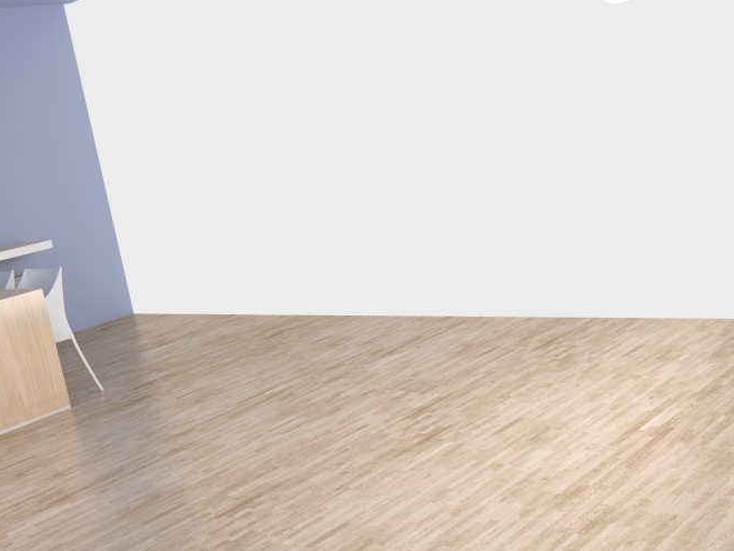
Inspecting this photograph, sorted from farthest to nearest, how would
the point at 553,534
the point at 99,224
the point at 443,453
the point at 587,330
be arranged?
the point at 99,224, the point at 587,330, the point at 443,453, the point at 553,534

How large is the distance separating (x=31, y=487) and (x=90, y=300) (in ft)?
13.9

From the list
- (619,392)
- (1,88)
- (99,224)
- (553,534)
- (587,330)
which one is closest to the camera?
(553,534)

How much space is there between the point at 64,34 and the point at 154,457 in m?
5.05

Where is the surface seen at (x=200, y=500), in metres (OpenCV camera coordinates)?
(-0.65, 0.88, 3.79)

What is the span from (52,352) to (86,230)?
9.83ft

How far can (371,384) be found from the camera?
16.4 feet

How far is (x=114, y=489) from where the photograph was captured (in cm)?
409

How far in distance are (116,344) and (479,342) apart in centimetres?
315

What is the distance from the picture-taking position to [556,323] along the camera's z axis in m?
5.60

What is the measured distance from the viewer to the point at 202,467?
4181 millimetres

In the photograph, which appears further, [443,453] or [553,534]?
[443,453]

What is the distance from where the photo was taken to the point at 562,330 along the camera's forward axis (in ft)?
17.8

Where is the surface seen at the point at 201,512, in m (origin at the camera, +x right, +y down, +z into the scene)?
(-0.62, 0.89, 3.66)

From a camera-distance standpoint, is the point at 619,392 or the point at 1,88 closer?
the point at 619,392

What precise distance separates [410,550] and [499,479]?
574 millimetres

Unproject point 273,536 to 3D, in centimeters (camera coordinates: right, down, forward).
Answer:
(-32, 89, 333)

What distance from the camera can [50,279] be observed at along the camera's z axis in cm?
601

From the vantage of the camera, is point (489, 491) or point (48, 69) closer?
point (489, 491)

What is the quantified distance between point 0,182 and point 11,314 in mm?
2788

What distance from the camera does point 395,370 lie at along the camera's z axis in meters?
5.21

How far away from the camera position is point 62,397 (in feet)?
18.4

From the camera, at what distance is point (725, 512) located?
295 centimetres
